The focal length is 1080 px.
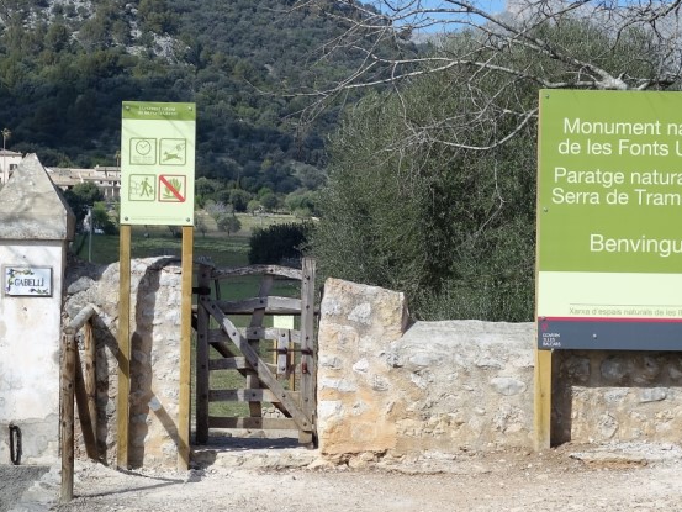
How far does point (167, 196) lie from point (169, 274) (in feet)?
1.80

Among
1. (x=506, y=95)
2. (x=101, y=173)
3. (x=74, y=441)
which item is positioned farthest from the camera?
(x=101, y=173)

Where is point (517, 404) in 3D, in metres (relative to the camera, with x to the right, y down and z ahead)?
(1.26, 1.06, 7.67)

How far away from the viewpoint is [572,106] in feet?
25.1

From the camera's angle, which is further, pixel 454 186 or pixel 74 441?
pixel 454 186

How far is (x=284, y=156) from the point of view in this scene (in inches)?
2366

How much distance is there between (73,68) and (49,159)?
14.4 meters

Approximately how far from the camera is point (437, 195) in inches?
733

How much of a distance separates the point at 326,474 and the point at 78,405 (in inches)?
70.7

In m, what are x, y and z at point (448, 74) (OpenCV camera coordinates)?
(1.69, -2.86, 16.95)

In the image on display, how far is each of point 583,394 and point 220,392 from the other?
2744 mm

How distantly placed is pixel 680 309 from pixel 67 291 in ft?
14.2

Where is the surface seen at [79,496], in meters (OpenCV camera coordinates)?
(-1.65, 1.52, 6.82)

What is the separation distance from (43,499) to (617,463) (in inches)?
151

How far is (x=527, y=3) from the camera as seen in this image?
37.9ft

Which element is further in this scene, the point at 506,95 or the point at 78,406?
the point at 506,95

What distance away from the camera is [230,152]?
2363 inches

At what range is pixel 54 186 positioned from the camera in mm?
7467

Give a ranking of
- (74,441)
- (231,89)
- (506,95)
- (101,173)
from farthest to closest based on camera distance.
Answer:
(231,89), (101,173), (506,95), (74,441)

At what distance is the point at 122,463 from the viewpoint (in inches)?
299

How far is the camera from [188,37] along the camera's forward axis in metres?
76.4

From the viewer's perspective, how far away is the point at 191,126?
758cm

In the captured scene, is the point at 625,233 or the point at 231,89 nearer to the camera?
the point at 625,233
